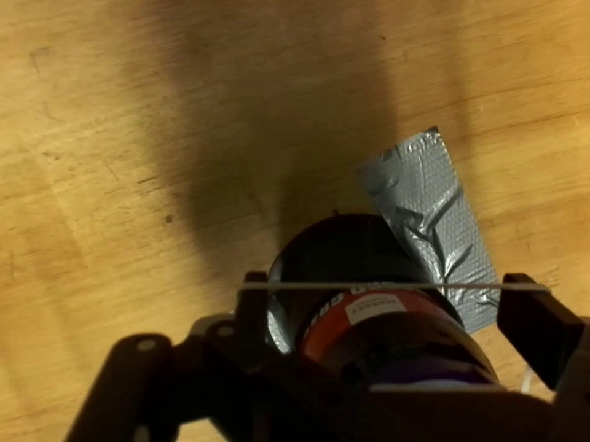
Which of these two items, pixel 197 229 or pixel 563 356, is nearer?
pixel 563 356

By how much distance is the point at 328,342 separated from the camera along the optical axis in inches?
6.73

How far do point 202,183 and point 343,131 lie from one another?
8.1 cm

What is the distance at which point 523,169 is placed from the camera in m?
0.252

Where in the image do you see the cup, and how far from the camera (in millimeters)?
(381, 330), 158 millimeters

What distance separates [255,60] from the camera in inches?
9.16

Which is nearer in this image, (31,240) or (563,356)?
(563,356)

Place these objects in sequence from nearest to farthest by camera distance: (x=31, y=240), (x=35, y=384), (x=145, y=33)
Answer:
(x=145, y=33)
(x=31, y=240)
(x=35, y=384)

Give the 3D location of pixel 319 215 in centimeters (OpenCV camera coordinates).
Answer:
(1.4, -0.3, 25.3)

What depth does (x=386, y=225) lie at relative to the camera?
0.826 feet

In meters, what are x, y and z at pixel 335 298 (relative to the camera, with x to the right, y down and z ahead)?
(0.018, 0.033, 0.193)

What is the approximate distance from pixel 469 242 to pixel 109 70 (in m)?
0.217

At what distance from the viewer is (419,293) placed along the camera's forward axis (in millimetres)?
189

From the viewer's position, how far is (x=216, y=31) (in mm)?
229

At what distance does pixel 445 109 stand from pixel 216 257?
0.492 feet

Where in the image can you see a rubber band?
(357, 285)

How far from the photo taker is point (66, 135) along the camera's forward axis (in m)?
0.237

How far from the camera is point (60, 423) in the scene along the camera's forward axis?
27.7 cm

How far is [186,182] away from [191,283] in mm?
59
